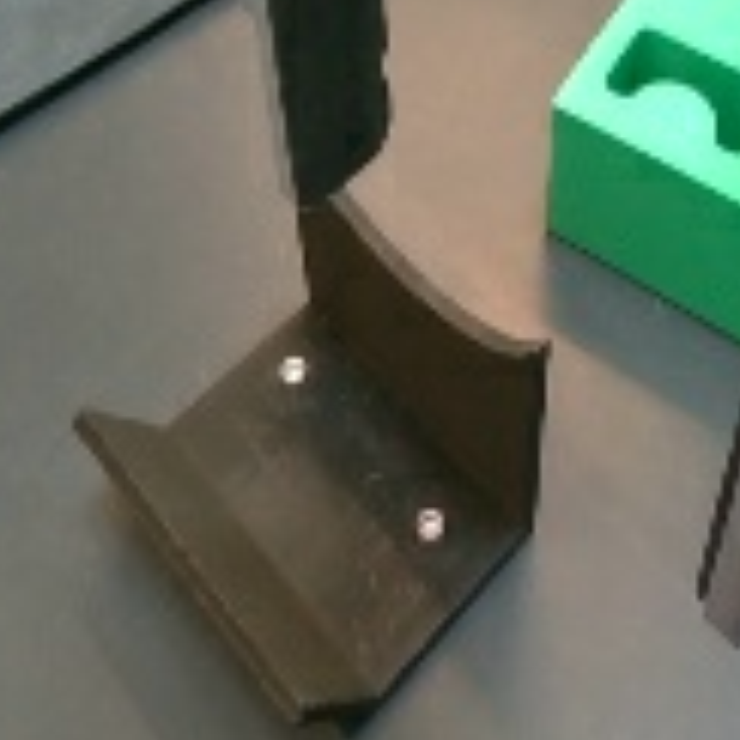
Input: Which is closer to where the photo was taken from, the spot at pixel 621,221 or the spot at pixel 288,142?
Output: The spot at pixel 288,142
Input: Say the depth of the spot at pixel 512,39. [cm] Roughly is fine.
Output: 49 cm
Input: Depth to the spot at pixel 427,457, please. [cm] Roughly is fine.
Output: 35 cm
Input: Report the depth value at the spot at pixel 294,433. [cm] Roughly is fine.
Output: 36 cm
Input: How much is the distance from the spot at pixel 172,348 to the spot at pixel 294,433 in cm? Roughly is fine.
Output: 7 cm
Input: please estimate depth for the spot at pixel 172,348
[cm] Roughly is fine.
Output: 40 cm
